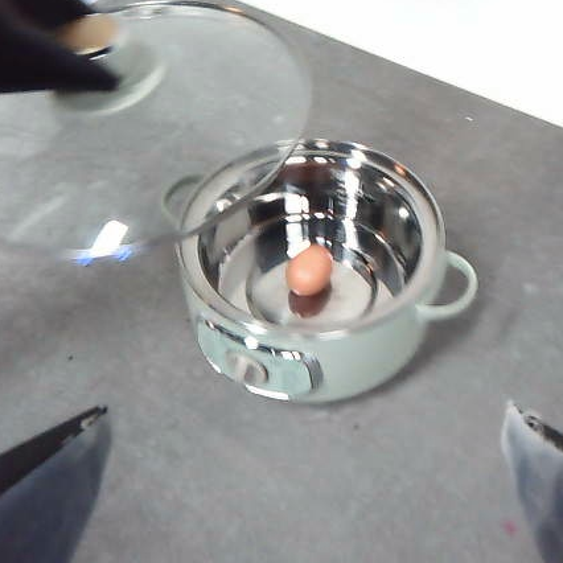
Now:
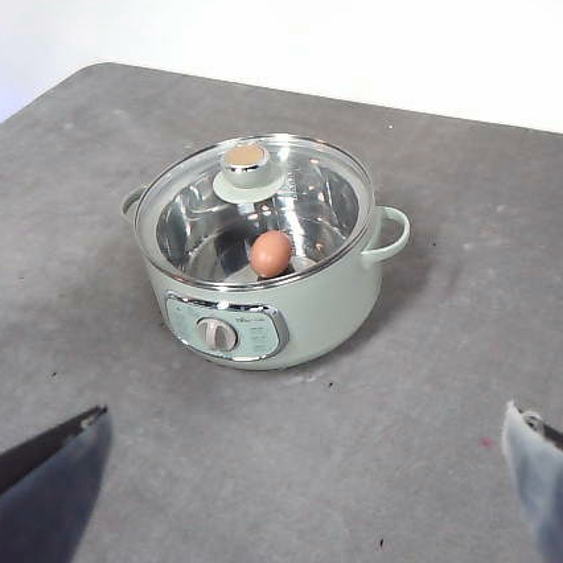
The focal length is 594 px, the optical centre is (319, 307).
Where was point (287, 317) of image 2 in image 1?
[323, 365]
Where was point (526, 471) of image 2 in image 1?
on the gripper
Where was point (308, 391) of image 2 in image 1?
[331, 431]
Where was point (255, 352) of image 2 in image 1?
[284, 389]
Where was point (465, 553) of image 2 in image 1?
out of view
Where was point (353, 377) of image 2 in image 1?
[381, 423]
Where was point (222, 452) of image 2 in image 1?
[233, 484]
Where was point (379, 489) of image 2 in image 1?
[390, 561]
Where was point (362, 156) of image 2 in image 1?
[430, 151]
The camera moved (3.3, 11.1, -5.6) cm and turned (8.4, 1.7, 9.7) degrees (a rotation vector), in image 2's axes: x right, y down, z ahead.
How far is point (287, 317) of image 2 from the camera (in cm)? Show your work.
In image 1: (323, 365)
Lens distortion: small
With the camera's turn undone = (323, 365) rotated by (-8.4, -1.7, -9.7) degrees = (323, 454)
Parallax in y = 454 − 317 = 137 px
Pixels from centre = 454 − 307 = 147 px
Depth = (focal length × move down − pixels from centre × move ahead) / parallax = (594 × 11.1 − 147 × (-5.6)) / 137 = (6593.4 − (-823.2)) / 137 = 7416.6 / 137 = 54.1 cm
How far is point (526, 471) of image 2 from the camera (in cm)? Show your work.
In image 1: it moves with the camera, so can't triangulate
Estimated depth ≈ 12.3 cm
